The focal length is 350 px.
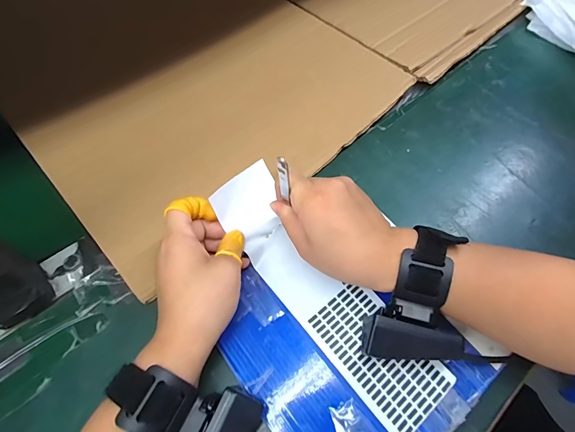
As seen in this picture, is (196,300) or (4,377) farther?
(4,377)

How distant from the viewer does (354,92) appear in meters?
0.414

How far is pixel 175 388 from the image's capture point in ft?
0.740

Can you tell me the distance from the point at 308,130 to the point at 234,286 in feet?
0.685

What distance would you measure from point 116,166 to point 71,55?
374mm

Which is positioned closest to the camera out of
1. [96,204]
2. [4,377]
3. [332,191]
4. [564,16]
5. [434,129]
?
[332,191]

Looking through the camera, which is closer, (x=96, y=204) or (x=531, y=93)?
(x=96, y=204)

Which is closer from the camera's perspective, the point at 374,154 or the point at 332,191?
the point at 332,191

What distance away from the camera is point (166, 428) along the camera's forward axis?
0.714ft

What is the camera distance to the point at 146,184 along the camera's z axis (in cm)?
37.5

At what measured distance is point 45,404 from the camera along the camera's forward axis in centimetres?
28.1

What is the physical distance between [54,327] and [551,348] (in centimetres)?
38.5

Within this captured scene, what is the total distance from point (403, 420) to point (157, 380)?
174 millimetres

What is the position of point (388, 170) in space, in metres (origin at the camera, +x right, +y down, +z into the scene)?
(0.109, -0.049, 0.371)

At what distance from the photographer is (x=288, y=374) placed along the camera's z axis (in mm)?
278

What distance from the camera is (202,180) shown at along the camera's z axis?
14.85 inches

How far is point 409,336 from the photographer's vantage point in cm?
25.4

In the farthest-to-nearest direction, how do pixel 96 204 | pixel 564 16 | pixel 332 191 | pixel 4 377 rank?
1. pixel 564 16
2. pixel 96 204
3. pixel 4 377
4. pixel 332 191

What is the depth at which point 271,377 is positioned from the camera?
0.277 metres

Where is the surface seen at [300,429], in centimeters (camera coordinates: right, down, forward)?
(1.0, 15.3, 26.1)

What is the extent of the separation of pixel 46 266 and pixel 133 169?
0.121 meters

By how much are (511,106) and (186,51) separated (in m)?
0.436

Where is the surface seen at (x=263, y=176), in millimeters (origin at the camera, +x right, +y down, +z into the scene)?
(-22, -37, 323)
